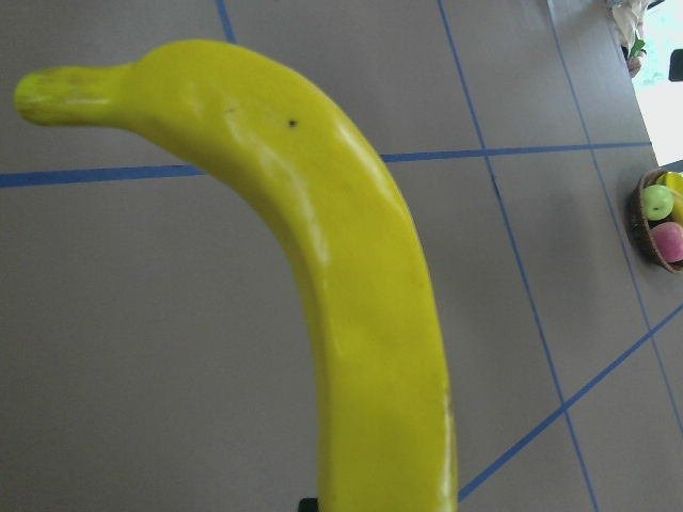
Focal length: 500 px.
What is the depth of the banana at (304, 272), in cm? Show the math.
Physical size ≈ 15.0 cm
Edges: (142, 59), (456, 473)
Size in the image = √((456 - 142)² + (473 - 59)²) = 520 px
Depth = focal length · physical size / size in the image = 500 · 15.0 / 520 = 14.4 cm
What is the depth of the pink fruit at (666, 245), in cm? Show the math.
Physical size ≈ 8.1 cm
Edges: (666, 222), (666, 260)
Size in the image = 260 - 222 = 38 px
Depth = focal length · physical size / size in the image = 500 · 8.1 / 38 = 106.6 cm
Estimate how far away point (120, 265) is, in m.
0.379
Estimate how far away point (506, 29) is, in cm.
88.2
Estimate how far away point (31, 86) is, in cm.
15.7
